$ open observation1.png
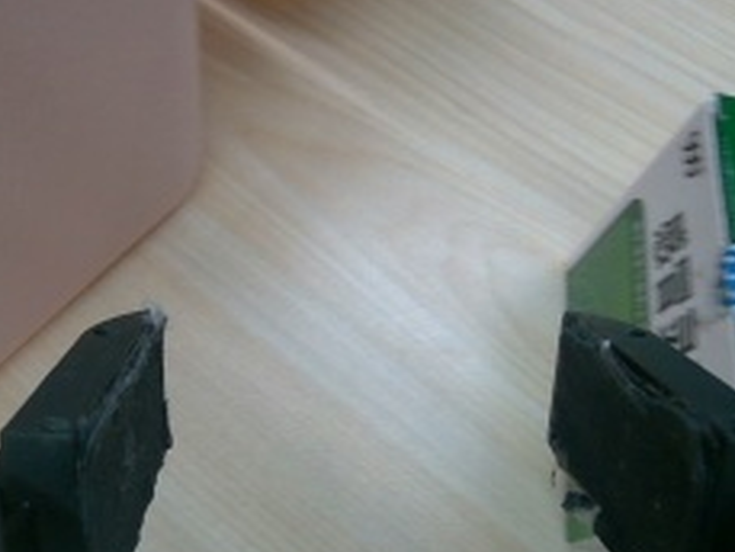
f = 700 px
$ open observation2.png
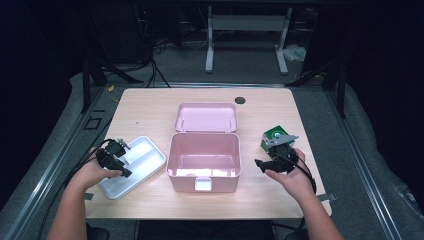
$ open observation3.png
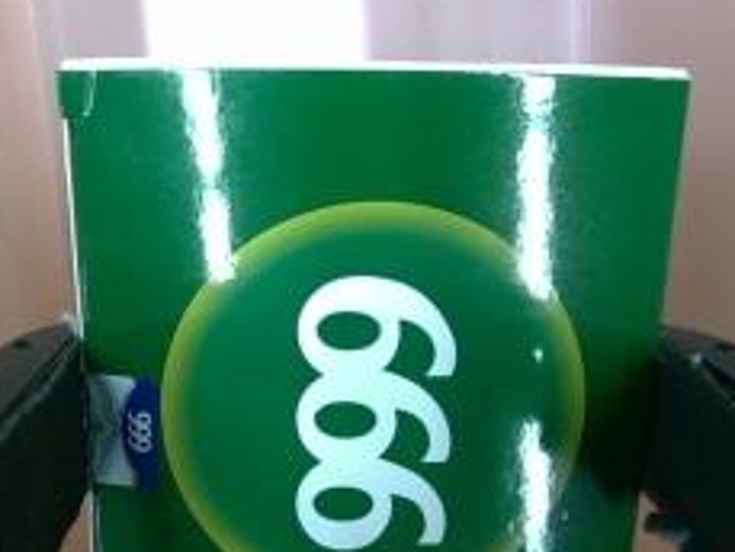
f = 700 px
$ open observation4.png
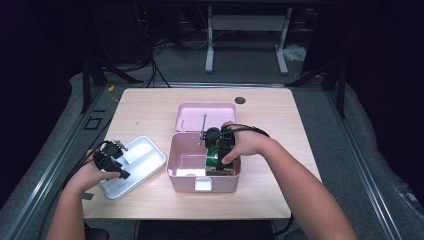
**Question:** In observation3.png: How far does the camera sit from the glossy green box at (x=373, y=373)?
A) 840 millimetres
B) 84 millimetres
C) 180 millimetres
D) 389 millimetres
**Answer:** B

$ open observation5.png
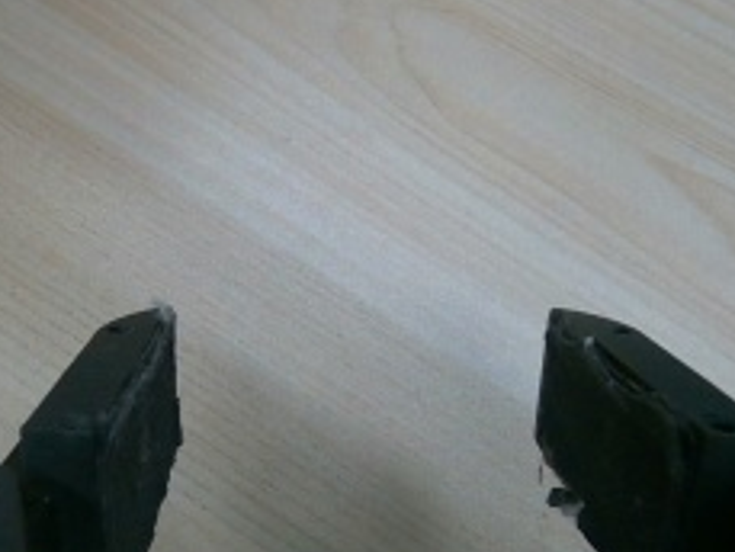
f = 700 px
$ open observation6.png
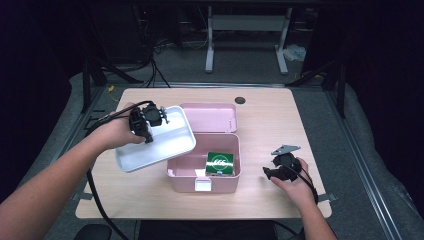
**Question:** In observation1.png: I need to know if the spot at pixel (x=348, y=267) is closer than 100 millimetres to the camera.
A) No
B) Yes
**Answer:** A

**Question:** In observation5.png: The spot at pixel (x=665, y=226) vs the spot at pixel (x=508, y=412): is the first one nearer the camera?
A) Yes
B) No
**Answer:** B

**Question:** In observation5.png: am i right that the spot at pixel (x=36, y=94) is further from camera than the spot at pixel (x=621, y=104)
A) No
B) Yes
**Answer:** A

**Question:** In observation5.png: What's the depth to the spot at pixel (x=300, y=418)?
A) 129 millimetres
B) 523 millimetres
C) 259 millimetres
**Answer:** A

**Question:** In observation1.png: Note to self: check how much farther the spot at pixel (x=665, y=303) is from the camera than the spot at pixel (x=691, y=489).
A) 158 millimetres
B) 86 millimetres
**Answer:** B

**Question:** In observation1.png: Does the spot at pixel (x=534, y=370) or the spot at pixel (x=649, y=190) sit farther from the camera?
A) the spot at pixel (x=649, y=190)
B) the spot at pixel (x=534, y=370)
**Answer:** B

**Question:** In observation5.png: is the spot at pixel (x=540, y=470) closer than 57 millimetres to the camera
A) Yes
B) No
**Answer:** B

